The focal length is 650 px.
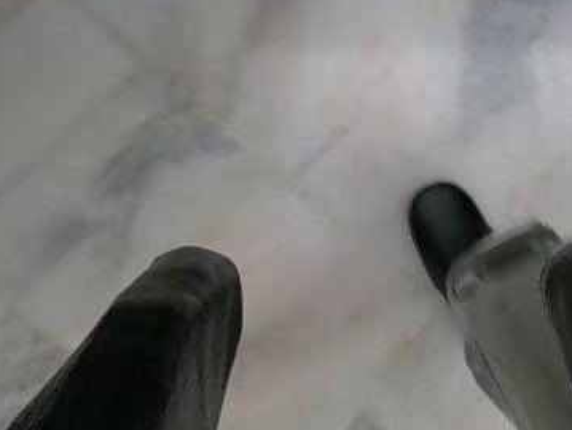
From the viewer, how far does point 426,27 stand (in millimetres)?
631

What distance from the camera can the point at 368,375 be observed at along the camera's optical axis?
662mm

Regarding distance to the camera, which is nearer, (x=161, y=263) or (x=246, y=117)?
(x=161, y=263)

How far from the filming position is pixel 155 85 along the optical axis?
2.207 feet

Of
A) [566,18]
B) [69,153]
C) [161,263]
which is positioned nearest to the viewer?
[161,263]

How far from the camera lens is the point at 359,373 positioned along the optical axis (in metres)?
0.664

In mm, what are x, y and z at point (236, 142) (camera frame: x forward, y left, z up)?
(665, 48, 72)

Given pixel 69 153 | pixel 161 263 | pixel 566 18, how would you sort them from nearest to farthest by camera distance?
pixel 161 263 < pixel 566 18 < pixel 69 153

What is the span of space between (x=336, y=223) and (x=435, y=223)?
0.333 ft

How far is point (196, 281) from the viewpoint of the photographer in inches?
3.22

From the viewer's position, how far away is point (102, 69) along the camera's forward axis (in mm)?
680

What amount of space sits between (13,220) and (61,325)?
121mm

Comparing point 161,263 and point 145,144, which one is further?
point 145,144

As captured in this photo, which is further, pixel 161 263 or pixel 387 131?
pixel 387 131

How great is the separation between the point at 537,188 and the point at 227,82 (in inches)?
12.95

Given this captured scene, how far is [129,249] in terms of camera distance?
691 mm

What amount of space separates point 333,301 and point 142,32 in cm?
33.2

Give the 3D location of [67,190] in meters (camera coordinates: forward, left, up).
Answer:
(0.696, 0.223, 0.025)

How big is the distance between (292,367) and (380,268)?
13.9 centimetres

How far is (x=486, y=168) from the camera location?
0.631 metres

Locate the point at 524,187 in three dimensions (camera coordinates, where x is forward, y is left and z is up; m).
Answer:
(0.627, -0.239, 0.028)

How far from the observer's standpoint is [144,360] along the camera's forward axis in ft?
0.217
